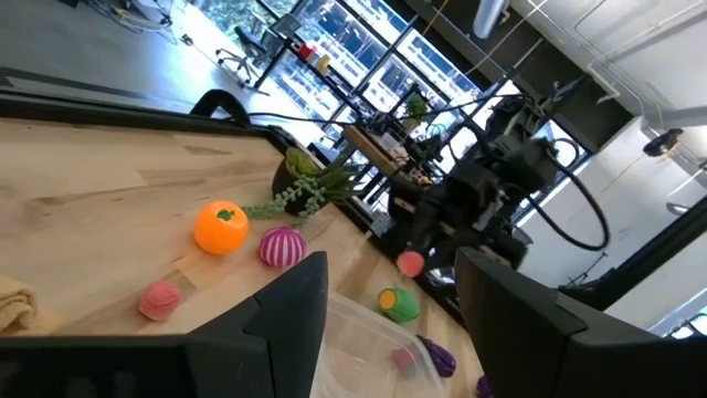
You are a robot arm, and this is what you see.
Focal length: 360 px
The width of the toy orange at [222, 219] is 49 mm.
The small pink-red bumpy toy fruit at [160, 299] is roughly 24 mm across.
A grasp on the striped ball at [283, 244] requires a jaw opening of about 52 mm.
